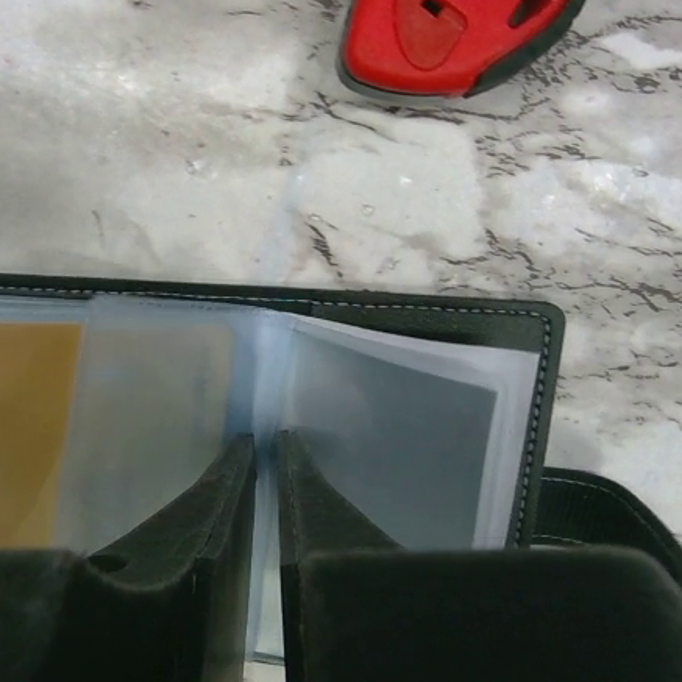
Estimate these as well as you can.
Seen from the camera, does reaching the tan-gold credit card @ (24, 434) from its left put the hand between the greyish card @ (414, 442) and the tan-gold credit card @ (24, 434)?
no
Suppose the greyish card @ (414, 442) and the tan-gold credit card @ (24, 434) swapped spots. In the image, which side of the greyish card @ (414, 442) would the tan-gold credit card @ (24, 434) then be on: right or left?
right
